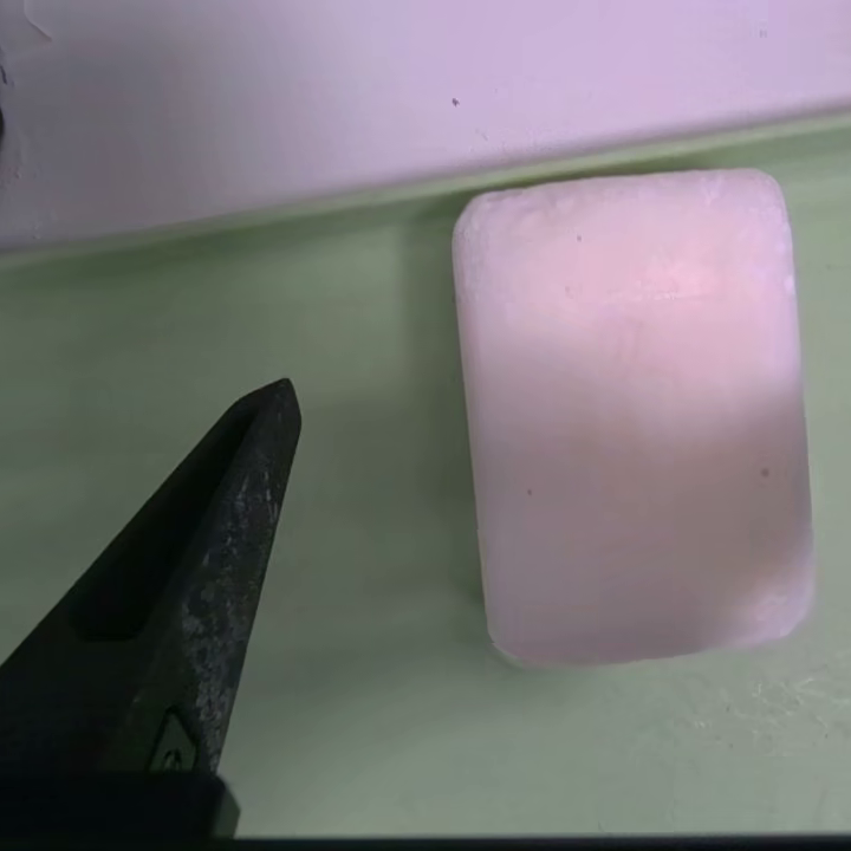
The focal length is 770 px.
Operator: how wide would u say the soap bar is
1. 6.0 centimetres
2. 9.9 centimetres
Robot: 1
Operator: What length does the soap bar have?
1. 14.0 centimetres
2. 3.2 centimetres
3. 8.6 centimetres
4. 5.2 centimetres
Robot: 3
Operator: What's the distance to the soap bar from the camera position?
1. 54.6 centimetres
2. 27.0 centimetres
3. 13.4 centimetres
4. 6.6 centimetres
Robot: 3
